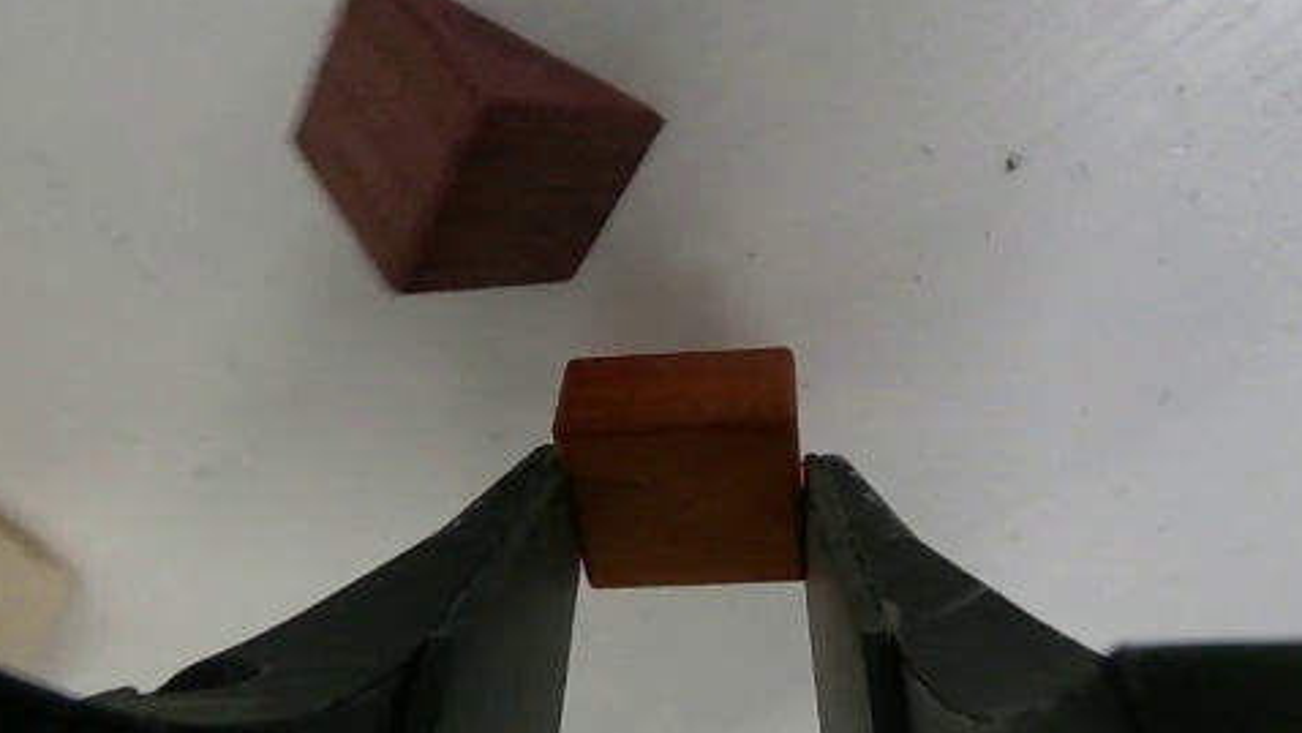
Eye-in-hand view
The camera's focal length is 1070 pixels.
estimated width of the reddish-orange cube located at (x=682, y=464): 2.9 cm
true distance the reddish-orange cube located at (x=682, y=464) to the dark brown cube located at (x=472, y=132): 4.6 cm
